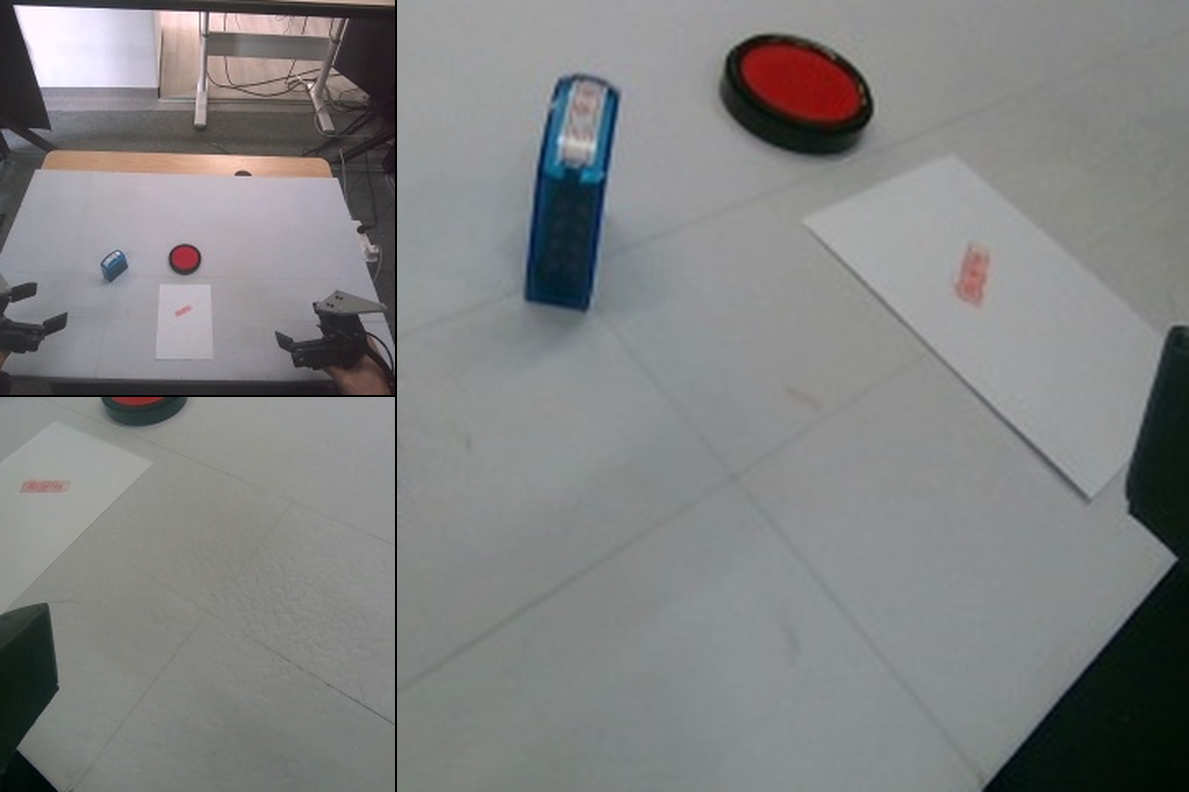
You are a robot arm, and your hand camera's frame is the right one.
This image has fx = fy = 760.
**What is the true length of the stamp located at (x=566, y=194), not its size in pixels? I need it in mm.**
70

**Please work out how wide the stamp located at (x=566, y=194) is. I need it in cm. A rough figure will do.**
2

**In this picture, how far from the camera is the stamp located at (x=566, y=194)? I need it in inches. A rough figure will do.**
8

